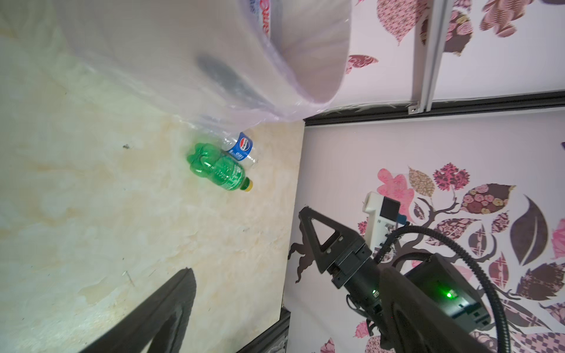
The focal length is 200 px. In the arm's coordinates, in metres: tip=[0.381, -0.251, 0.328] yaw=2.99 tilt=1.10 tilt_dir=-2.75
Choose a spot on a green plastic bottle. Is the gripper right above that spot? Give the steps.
Green plastic bottle: pixel (212, 164)
Spot straight below the gripper: (71, 213)
Offset right in the image ≈ 0.174 m
Offset up in the image ≈ 0.061 m
Image right, in the arm's axes = (cos(yaw), sin(yaw)) = (cos(2.99), sin(2.99)) = (-0.989, 0.151)
Image up, in the arm's axes = (-sin(yaw), cos(yaw)) = (-0.151, -0.989)
Move = offset right × image right + offset up × image up = 0.174 × (-0.989, 0.151) + 0.061 × (-0.151, -0.989) = (-0.181, -0.034) m
Goal = tip + move = (0.381, -0.251) + (-0.181, -0.034) = (0.200, -0.285) m
Length of the move = √((-0.181)² + (-0.034)²) = 0.184 m
Lined up (within 0.02 m)? 0.184 ≥ 0.02, so no
